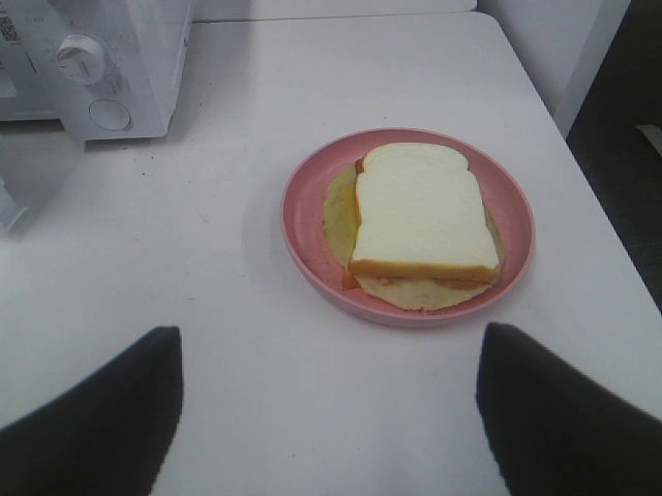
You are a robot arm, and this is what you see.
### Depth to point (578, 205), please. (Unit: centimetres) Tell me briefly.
In this image, the depth of point (578, 205) is roughly 47.5 cm.

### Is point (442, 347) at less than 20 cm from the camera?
No

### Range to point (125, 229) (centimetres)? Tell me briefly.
The depth of point (125, 229) is 45.6 cm.

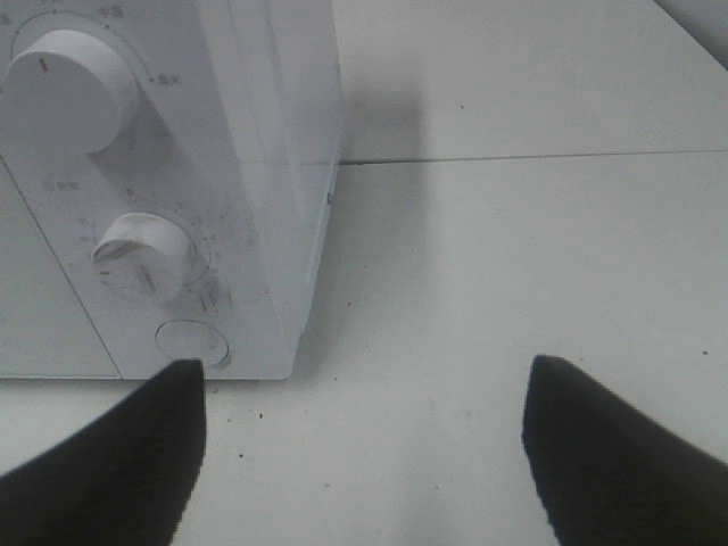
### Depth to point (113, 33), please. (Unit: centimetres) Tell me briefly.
In this image, the depth of point (113, 33) is roughly 18.5 cm.

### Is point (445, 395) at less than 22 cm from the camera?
No

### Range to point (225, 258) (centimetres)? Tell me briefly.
The depth of point (225, 258) is 24.6 cm.

